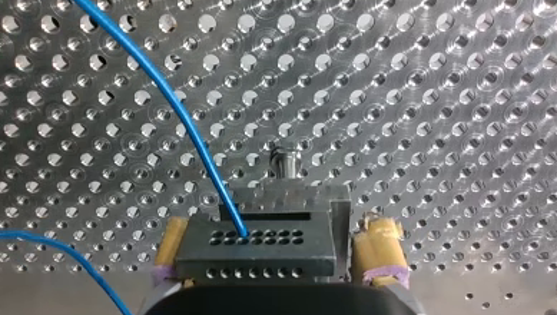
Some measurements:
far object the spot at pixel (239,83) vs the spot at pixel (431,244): spot at pixel (431,244)
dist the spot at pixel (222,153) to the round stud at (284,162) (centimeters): 3.8
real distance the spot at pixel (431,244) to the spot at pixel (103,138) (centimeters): 22.2
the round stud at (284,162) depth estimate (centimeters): 25.1
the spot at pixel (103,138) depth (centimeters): 25.4
